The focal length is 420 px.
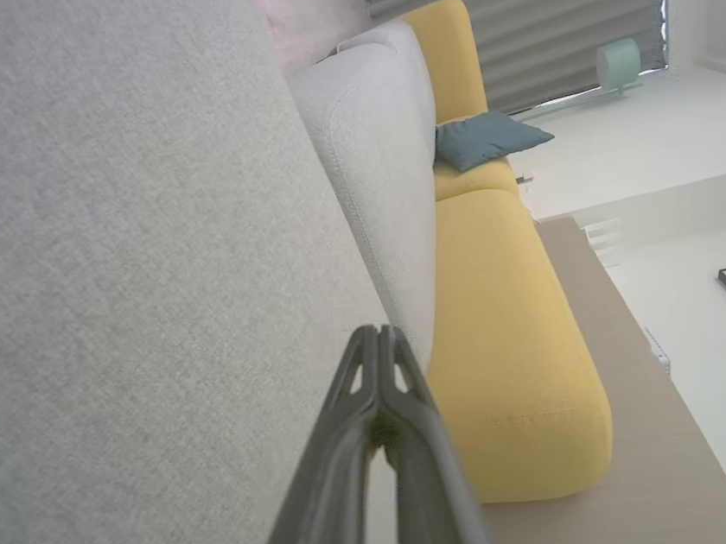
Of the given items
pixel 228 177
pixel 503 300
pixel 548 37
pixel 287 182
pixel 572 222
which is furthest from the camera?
pixel 548 37

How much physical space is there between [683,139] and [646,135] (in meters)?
0.23

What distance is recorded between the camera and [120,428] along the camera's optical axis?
0.15 metres

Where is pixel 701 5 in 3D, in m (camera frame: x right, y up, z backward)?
(2.477, 1.963, -3.024)

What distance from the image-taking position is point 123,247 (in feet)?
0.56

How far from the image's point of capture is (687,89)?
109.24 inches

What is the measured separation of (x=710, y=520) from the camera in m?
0.75

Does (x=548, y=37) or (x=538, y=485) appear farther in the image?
(x=548, y=37)

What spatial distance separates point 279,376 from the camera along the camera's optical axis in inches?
9.66

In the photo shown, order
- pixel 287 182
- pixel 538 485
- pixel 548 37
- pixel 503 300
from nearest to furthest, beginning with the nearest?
pixel 287 182 → pixel 538 485 → pixel 503 300 → pixel 548 37

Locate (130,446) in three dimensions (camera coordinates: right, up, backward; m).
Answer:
(-0.086, -0.065, -0.154)

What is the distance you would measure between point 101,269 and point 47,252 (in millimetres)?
19

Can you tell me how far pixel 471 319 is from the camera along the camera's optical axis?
102.6cm

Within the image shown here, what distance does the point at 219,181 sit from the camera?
24.2cm

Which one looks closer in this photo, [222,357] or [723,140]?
[222,357]

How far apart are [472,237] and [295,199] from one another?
1.14m

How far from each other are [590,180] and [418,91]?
1.04 metres

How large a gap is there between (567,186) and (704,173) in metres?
0.57

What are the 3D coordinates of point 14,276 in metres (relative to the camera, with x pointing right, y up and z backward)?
(-0.109, -0.001, -0.132)

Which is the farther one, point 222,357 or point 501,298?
point 501,298

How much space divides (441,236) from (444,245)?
7.2 centimetres

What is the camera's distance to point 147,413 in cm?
16.3

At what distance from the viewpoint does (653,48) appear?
324.6 centimetres
